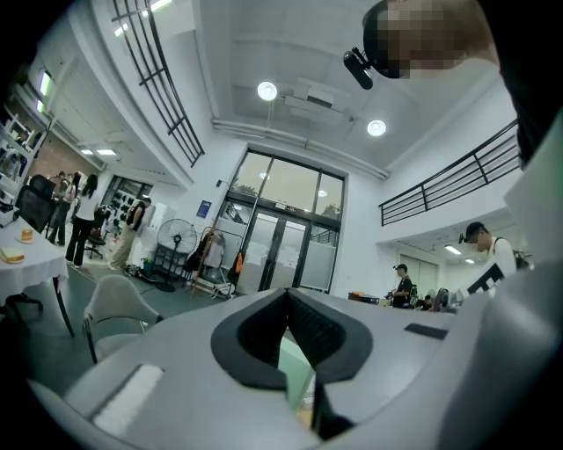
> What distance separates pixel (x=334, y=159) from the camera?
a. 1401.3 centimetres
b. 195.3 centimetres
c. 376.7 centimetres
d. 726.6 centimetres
c
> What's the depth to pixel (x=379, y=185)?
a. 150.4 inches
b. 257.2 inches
a
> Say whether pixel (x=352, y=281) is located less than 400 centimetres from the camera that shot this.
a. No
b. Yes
b
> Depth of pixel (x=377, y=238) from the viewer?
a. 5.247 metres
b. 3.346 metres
b
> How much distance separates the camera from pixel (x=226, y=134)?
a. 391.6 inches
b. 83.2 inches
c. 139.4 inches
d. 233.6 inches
c
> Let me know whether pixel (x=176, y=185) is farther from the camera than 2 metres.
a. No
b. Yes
b
